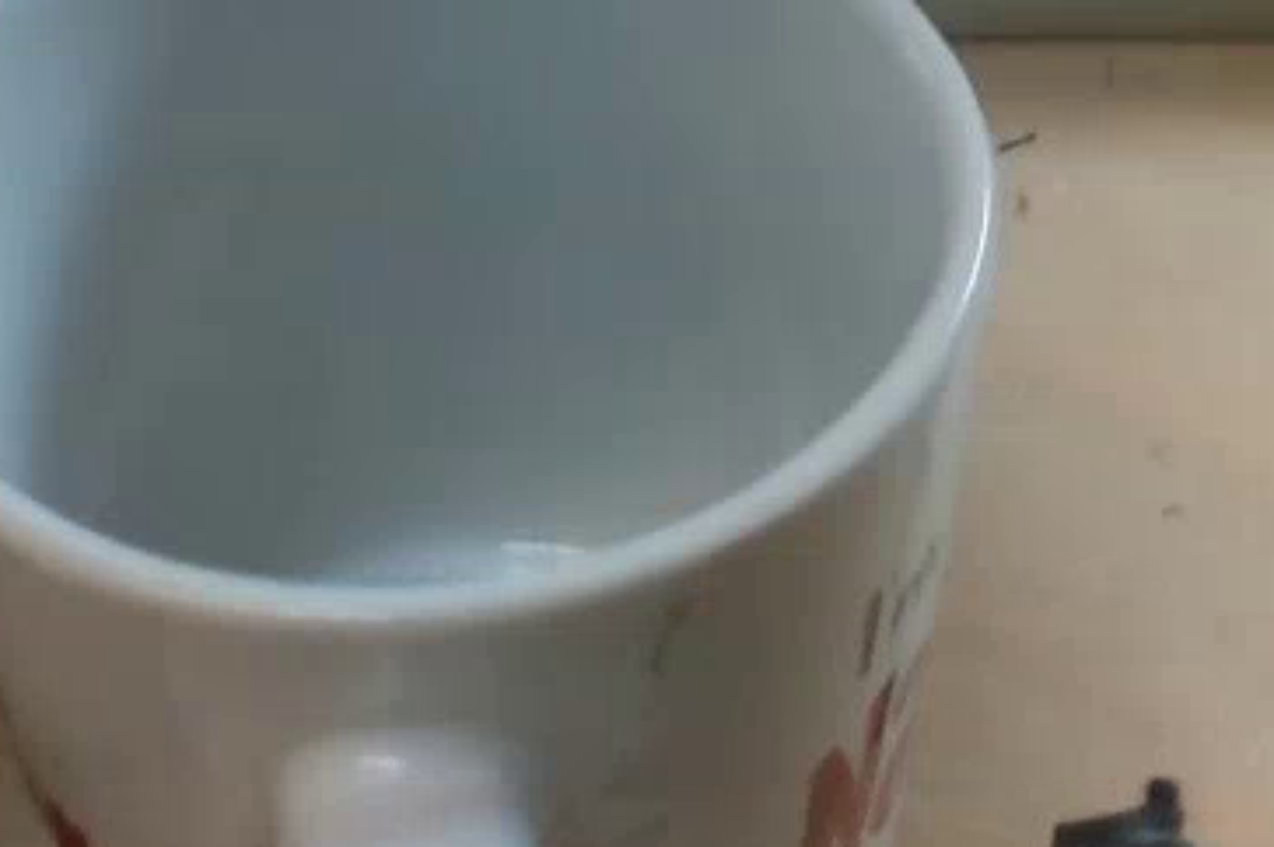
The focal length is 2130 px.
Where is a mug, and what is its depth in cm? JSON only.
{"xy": [411, 274], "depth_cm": 20.7}
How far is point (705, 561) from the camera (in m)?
0.131
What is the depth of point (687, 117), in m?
0.185
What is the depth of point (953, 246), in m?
0.150
